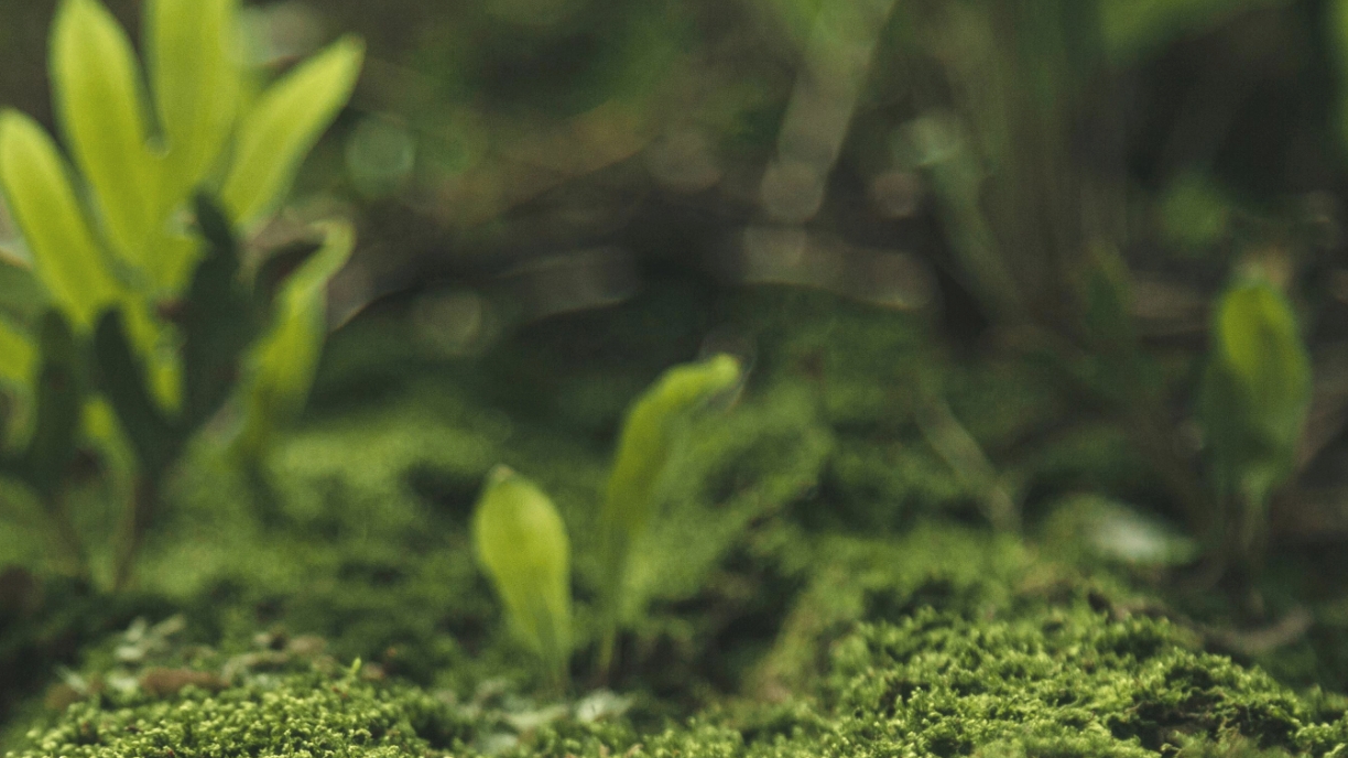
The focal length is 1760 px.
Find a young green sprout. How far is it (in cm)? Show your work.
Pixel: (621, 520)
Edge pixels: (514, 627), (717, 356)
Size in pixels = sqrt((717 - 514)^2 + (627 - 356)^2) = 339 px
Actual size ≈ 3.6 cm
Distance = focal length * actual size / size in pixels = 1760 * 3.6 / 339 = 18.7 cm
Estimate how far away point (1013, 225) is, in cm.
24.9
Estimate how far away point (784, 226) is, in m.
0.287
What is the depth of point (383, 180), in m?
0.293
